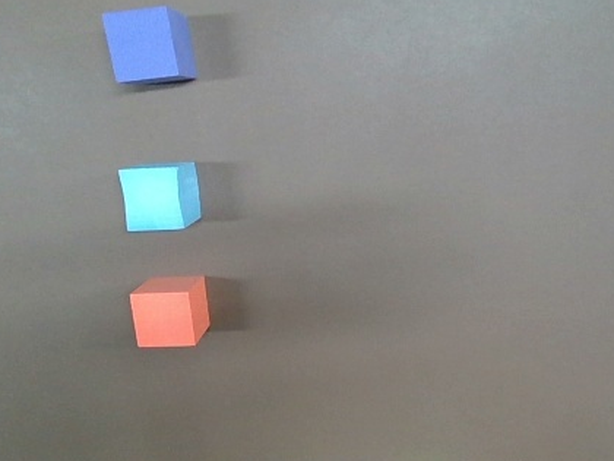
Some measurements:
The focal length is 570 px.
If the wrist turned the camera away from the blue block seen at (x=148, y=40), would it be turning left or right? right
Is a left pan the correct fix for the blue block seen at (x=148, y=40) being off-centre? yes
